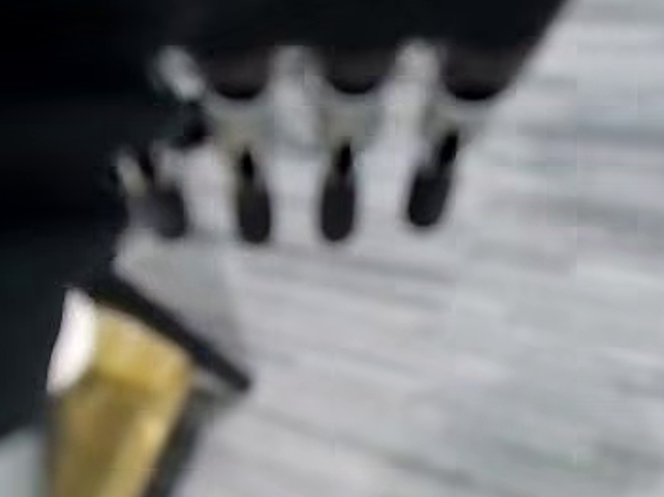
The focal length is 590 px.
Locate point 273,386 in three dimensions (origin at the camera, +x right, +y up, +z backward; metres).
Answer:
(-0.072, -0.169, -0.712)

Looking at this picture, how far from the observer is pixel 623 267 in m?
0.67

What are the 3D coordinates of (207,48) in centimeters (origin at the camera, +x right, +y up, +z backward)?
(-2.2, 3.4, -10.9)

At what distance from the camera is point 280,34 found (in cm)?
10.1

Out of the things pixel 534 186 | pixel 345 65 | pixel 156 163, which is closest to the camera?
pixel 345 65

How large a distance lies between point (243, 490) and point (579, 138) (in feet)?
1.91

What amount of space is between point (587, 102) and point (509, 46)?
74.5 centimetres

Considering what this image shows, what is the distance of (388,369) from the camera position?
681 mm

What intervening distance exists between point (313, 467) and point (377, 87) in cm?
58.0

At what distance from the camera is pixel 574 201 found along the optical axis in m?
0.73

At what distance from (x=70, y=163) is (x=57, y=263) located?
0.043ft

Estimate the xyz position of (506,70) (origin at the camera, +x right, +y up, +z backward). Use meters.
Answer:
(0.033, 0.033, -0.124)

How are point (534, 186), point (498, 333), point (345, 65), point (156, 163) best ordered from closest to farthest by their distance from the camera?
point (345, 65) → point (156, 163) → point (498, 333) → point (534, 186)

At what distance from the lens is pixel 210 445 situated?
27.35 inches

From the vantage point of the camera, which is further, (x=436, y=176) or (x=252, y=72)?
(x=436, y=176)

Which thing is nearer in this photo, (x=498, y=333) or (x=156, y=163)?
(x=156, y=163)

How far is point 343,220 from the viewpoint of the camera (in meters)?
0.20

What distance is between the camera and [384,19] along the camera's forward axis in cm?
10.0

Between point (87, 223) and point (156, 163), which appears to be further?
point (156, 163)

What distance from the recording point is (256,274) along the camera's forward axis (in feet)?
2.64

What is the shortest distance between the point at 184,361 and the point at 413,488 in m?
0.28

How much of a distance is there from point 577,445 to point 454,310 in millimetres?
195

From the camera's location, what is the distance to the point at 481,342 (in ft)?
2.19
